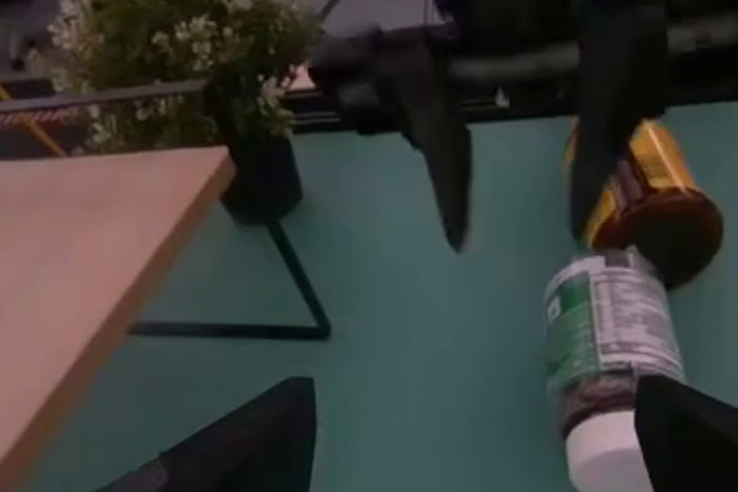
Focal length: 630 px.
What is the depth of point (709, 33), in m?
0.236
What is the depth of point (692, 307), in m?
0.359
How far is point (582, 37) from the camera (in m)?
0.228
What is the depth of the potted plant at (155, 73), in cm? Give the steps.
True size: about 15.4 cm
Edge pixels: (41, 62), (284, 87)
Size in pixels = sqrt((284 - 41)^2 + (87 - 62)^2) = 244 px
Distance = focal length * true size / size in pixels = 630 * 15.4 / 244 = 39.8 cm
